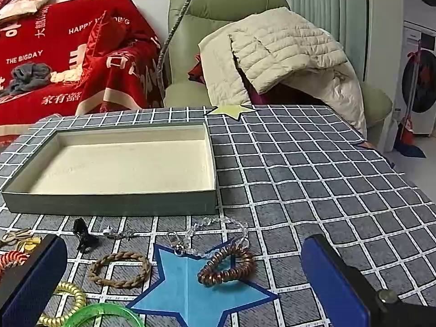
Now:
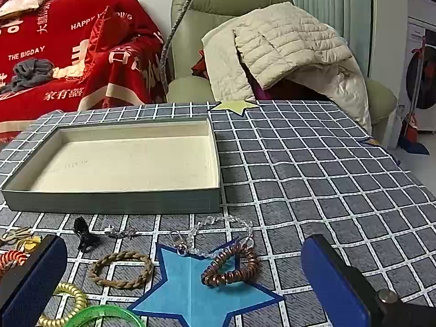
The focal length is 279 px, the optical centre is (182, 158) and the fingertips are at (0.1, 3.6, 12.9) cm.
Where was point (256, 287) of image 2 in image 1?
[251, 286]
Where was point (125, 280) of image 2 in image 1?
[123, 280]
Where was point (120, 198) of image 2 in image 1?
[118, 200]
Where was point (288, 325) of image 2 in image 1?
[283, 323]
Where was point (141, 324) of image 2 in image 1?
[139, 322]
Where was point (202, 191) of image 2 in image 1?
[199, 193]
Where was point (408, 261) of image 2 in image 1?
[401, 261]
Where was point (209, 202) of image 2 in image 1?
[205, 204]
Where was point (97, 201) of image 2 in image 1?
[96, 202]
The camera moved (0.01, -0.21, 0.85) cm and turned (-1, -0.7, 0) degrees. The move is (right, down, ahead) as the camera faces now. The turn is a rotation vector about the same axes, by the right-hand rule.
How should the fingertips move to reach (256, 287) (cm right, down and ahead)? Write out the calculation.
Same point in image 1: (251, 286)
Lens distortion: too large to triangulate
Depth by eye ≈ 22.4 cm
Right of the camera ≈ 6.6 cm
Down from the camera ≈ 11.5 cm
Offset = (right, down, depth) - fingertips = (6.6, 11.5, 22.4) - (0.1, 3.6, 12.9) = (6.5, 7.9, 9.5) cm
Is that point where the fingertips would close? no
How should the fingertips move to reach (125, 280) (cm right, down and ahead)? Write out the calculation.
Same point in image 1: (123, 280)
Lens distortion: too large to triangulate
Depth by eye ≈ 24.0 cm
Right of the camera ≈ -5.4 cm
Down from the camera ≈ 11.4 cm
Offset = (right, down, depth) - fingertips = (-5.4, 11.4, 24.0) - (0.1, 3.6, 12.9) = (-5.5, 7.8, 11.1) cm
Is that point where the fingertips would close? no
